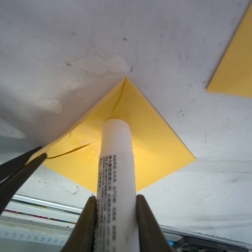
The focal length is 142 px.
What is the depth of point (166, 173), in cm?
14.9
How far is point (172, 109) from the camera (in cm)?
10.8
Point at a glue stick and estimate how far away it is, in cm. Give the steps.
Location: (115, 152)
Edge pixels: (97, 185), (135, 185)
Size in pixels = 135 - 97 = 38 px
True size ≈ 2.3 cm
Depth = focal length · true size / size in pixels = 142 · 2.3 / 38 = 8.6 cm
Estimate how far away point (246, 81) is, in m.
0.10
